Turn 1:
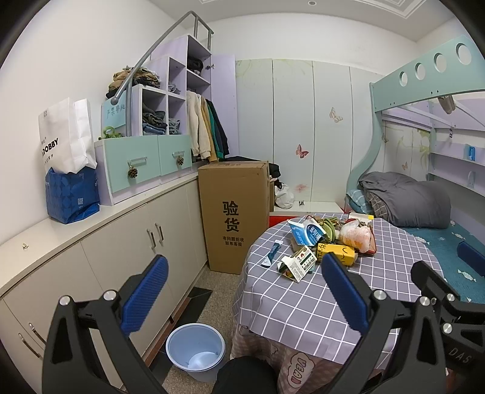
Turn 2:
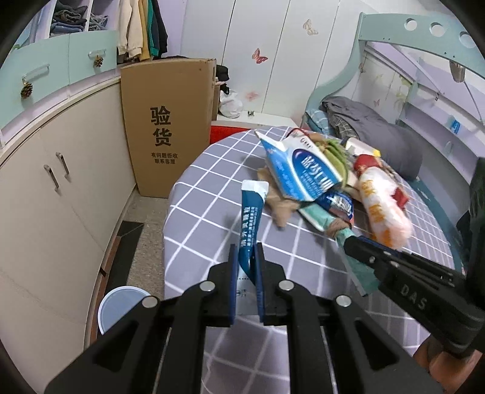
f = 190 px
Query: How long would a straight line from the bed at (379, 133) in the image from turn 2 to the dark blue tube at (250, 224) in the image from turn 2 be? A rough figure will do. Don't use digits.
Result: One hundred twenty-nine centimetres.
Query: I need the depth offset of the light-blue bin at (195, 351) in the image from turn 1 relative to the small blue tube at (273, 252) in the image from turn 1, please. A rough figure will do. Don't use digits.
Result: Twenty-five centimetres.
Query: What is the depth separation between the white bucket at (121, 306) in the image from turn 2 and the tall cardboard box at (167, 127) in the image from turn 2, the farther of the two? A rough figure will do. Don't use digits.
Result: Thirty-one centimetres.
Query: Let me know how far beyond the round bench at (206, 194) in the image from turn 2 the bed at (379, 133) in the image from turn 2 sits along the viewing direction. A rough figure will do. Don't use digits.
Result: Seventy-two centimetres.
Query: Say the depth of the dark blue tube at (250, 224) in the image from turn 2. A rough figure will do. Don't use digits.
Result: Fourteen centimetres.
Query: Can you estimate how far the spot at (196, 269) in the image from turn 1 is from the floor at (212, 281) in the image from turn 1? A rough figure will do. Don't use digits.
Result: Sixteen centimetres.
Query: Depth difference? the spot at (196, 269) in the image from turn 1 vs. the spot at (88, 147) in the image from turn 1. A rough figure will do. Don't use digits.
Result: Seventy-five centimetres.
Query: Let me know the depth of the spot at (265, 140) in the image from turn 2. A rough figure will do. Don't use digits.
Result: Twenty-four centimetres.
